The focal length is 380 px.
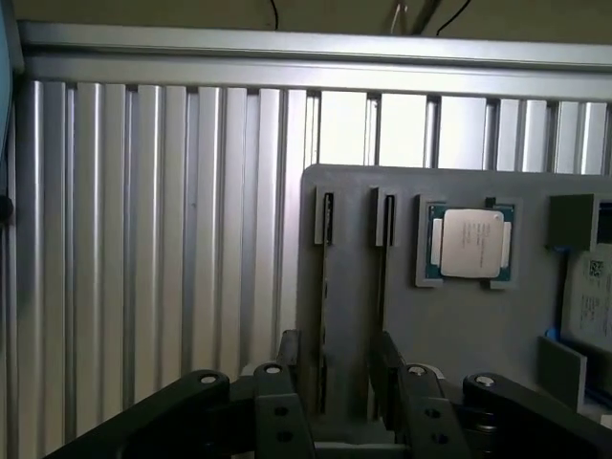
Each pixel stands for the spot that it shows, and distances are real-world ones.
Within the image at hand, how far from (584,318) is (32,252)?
0.355m

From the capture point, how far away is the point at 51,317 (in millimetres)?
254

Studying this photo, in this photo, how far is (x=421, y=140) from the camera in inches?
9.82

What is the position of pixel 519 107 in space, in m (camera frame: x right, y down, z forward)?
(0.144, -0.085, 0.249)

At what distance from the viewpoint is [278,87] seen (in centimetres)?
25.0

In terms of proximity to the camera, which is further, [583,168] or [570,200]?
[583,168]

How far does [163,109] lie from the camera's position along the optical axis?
0.821ft

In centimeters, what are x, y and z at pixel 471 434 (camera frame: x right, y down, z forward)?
(4.2, 5.1, 9.4)

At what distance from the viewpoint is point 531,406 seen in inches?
3.46

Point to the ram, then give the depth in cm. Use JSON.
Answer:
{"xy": [325, 286], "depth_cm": 23.5}

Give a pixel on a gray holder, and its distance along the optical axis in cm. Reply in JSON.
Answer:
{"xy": [356, 248], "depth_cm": 24.5}

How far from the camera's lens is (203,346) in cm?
25.5

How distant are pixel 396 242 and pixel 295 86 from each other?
0.122 meters

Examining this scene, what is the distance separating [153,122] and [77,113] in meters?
0.052

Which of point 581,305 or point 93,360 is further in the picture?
point 93,360

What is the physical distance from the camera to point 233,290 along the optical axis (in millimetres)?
254

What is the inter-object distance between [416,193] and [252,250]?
0.114 meters

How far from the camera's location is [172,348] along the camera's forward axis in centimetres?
25.5
